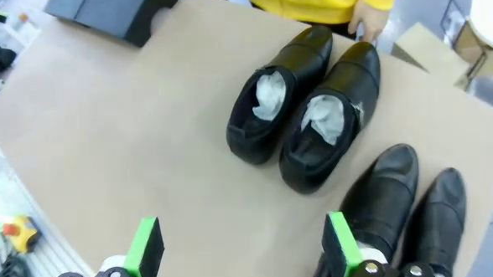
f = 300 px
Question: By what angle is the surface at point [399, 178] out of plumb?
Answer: Roughly 72 degrees

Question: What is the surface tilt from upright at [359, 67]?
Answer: Roughly 70 degrees

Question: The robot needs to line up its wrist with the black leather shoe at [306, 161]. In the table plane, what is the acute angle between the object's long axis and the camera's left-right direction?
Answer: Roughly 53 degrees

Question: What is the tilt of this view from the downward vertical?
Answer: Roughly 25 degrees

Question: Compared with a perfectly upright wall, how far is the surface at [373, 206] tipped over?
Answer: Roughly 53 degrees

